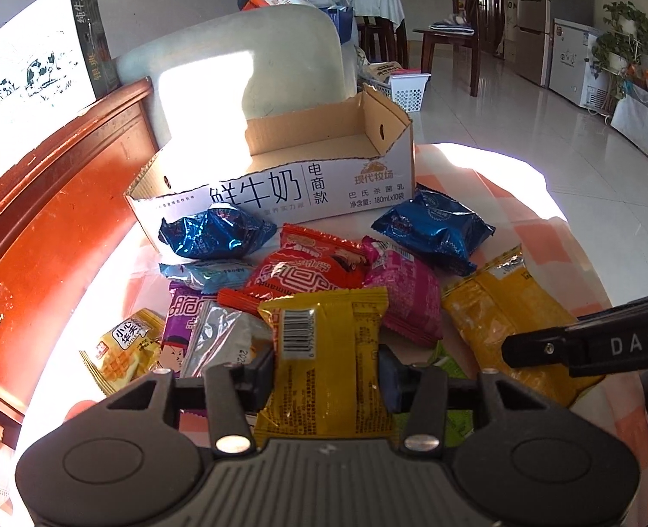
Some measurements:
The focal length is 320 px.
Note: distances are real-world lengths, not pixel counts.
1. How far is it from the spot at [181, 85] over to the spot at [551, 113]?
87.0 in
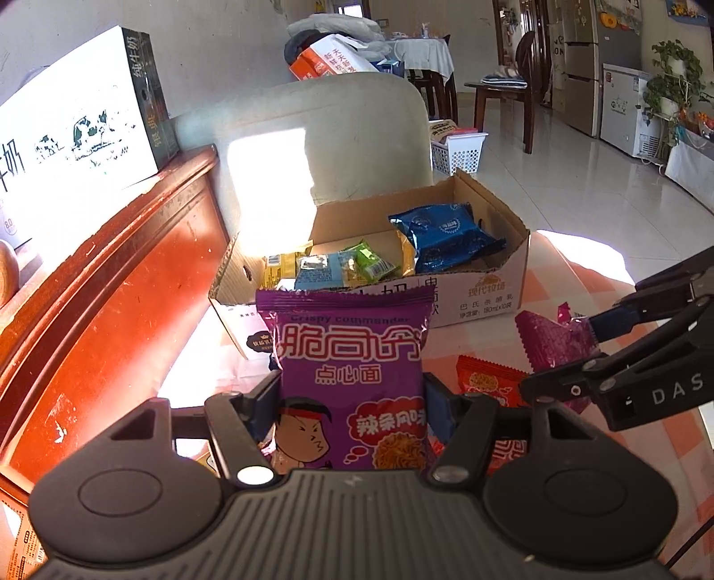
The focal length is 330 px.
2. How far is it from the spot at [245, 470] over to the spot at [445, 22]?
192.6 in
